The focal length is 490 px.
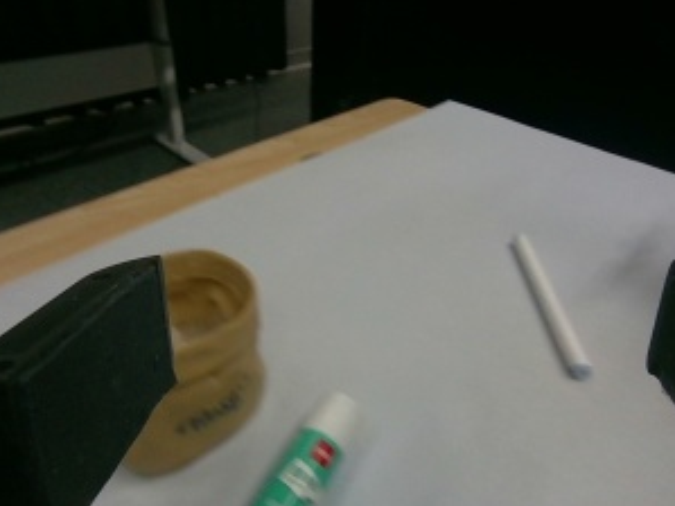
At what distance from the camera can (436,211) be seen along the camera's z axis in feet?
1.461

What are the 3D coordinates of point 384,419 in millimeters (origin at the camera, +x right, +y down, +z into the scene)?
(26, 90, 265)

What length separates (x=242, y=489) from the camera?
230 millimetres

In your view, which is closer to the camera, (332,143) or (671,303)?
(671,303)

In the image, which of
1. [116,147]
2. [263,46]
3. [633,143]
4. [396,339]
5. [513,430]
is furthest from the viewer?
[263,46]

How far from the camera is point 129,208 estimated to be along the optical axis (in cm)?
45.7

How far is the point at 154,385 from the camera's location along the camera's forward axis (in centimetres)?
8.4

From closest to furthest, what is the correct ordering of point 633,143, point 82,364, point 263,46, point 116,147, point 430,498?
point 82,364, point 430,498, point 633,143, point 116,147, point 263,46

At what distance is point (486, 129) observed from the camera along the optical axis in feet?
1.993

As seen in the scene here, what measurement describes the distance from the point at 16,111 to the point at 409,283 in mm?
1594

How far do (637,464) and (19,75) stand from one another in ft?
5.721

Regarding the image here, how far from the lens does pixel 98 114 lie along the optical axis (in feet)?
6.846

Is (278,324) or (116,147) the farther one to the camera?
(116,147)

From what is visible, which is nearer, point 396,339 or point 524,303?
point 396,339

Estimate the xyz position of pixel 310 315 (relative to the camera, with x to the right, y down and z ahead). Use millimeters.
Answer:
(-18, 41, 328)

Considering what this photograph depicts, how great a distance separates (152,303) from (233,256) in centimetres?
29.7

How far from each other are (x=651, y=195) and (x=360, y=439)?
1.381 ft

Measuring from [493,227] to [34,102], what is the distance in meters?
1.583

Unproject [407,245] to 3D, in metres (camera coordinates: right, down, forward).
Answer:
(0.058, -0.006, 0.399)

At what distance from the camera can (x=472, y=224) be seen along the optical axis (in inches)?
16.90

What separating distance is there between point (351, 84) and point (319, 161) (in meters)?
1.143

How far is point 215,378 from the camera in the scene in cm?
21.7

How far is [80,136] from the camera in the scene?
6.419ft
